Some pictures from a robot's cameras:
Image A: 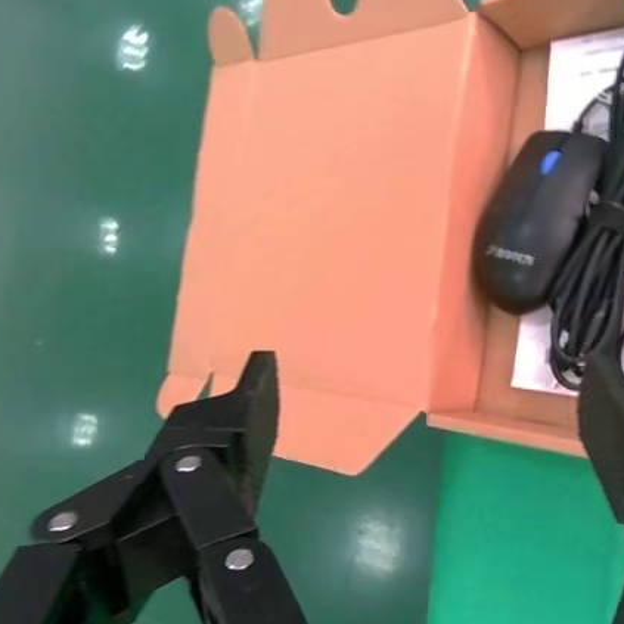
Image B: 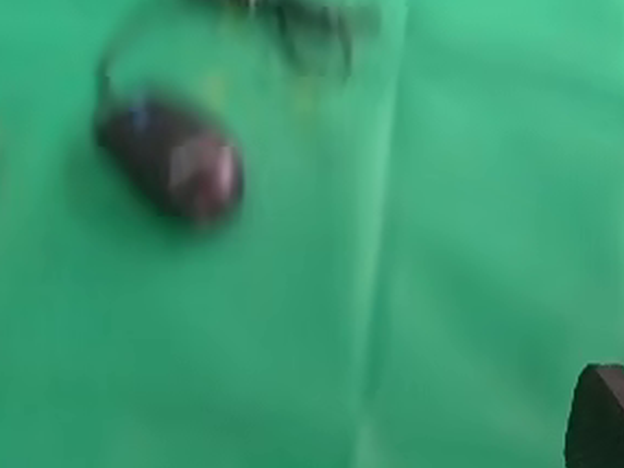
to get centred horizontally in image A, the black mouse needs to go left.
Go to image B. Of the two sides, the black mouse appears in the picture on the left.
